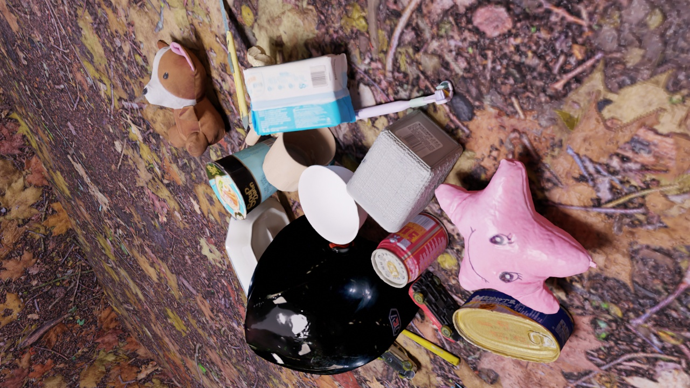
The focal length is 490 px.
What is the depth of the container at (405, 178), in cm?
60.3
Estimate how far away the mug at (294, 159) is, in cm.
74.8
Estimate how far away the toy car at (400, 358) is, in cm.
89.5
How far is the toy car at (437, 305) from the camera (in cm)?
72.4
